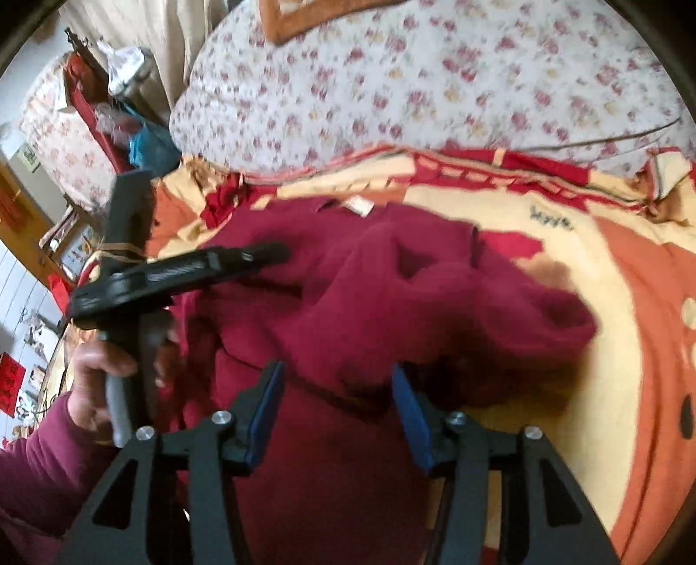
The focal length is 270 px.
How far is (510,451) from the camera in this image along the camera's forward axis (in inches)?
2.48

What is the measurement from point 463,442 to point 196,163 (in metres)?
0.799

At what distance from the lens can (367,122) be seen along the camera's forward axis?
38.4 cm

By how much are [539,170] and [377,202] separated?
0.763 ft

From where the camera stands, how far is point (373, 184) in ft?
1.280

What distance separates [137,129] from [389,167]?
1.018m

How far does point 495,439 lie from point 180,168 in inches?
33.74

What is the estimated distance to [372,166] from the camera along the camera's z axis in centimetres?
40.0

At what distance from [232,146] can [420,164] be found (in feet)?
1.548

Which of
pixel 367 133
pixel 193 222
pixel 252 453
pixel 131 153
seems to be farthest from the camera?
pixel 131 153

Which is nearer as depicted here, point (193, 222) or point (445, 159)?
point (445, 159)

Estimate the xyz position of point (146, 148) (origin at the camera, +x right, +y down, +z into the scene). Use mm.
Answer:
(-774, -542, 729)

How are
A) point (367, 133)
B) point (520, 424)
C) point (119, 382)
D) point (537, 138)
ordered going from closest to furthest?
point (520, 424)
point (119, 382)
point (537, 138)
point (367, 133)

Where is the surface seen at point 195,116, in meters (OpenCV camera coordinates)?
(-0.455, -0.516, 0.603)

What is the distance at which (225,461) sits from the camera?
5.9 centimetres

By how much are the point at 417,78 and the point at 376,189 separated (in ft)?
0.655

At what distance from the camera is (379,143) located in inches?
15.25

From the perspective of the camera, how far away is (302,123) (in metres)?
0.448

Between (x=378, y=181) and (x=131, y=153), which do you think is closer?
(x=378, y=181)

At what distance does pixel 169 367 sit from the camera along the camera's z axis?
0.558ft

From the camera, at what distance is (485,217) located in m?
0.255

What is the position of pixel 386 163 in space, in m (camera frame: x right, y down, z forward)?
(0.062, -0.187, 0.388)

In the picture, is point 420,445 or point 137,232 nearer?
point 420,445
